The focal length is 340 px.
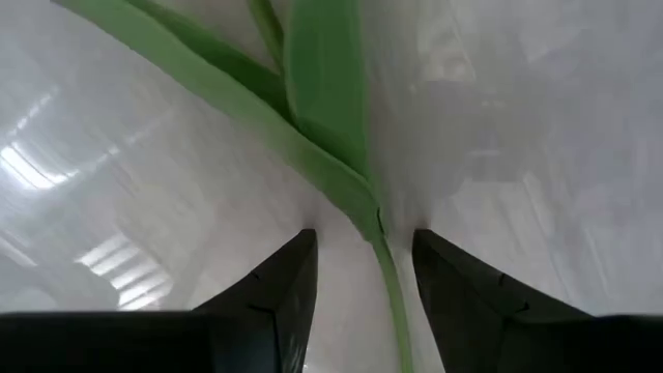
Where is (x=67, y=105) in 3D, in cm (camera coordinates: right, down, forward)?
(-6.3, -2.0, 7.8)

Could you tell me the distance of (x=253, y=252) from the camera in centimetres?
10.1

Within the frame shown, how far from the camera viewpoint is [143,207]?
9.3 cm

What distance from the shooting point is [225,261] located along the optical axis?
0.103 meters

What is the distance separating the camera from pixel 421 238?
96mm

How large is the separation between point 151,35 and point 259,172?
0.127 ft

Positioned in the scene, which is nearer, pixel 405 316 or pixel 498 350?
pixel 498 350

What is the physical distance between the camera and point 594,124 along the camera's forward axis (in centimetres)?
8.3

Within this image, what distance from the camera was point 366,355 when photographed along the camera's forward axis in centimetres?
12.6

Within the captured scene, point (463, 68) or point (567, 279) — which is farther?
point (567, 279)

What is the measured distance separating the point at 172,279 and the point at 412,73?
96mm

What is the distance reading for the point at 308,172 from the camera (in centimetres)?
8.8

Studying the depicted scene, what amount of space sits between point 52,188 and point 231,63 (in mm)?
64

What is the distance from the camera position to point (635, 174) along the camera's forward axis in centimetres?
9.0

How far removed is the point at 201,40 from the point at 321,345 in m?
0.107

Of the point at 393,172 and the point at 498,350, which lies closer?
the point at 498,350

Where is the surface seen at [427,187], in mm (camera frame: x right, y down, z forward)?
(24, -1, 89)
